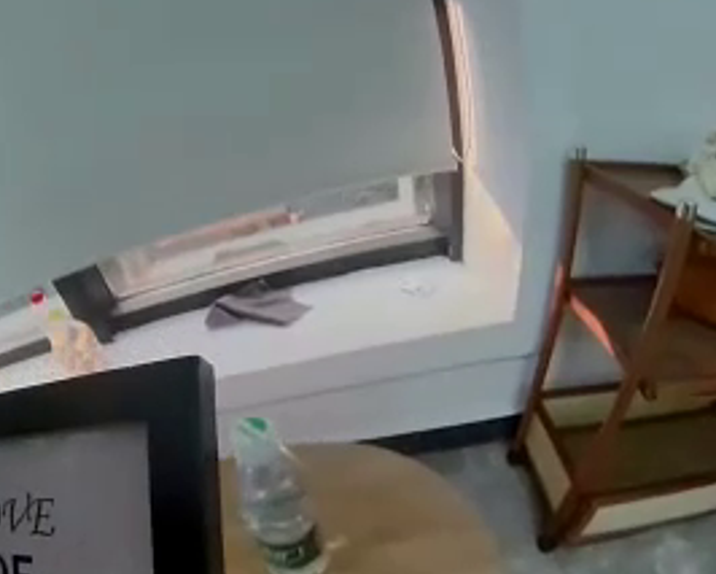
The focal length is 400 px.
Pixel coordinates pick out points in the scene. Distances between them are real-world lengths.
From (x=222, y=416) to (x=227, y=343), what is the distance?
0.181 m

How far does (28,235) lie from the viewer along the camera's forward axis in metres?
0.804

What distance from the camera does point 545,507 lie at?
3.383ft

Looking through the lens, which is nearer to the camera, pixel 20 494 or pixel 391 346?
pixel 20 494

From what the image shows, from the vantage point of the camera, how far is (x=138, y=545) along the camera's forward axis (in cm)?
8.2

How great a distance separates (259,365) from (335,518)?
1.571 ft

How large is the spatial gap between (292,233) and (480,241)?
50.9 centimetres

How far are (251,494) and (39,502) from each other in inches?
10.51

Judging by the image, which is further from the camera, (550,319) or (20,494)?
(550,319)

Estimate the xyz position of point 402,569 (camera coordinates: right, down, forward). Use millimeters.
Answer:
(72, 303, 407)

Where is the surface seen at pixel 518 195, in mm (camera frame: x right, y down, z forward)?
(320, -187, 895)

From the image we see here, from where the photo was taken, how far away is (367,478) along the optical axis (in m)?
0.523

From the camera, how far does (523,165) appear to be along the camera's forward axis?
85.5 centimetres

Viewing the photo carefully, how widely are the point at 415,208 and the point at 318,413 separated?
655mm

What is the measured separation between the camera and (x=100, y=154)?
79.0 cm

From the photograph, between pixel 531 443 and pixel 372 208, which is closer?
pixel 531 443

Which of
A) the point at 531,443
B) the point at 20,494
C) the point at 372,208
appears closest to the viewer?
the point at 20,494

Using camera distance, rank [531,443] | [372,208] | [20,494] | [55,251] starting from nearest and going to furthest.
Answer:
[20,494] → [55,251] → [531,443] → [372,208]

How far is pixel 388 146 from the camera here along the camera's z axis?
97.0 centimetres

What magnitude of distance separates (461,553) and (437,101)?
0.859 m

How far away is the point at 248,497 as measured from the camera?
0.322m

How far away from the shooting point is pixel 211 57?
78.2 centimetres

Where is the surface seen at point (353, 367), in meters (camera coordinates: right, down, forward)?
(-0.005, 0.177, 0.938)
